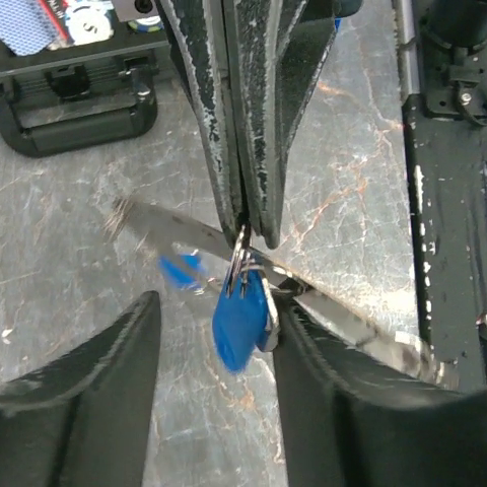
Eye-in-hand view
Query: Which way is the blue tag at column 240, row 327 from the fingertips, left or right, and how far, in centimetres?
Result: 0.8 cm to the right
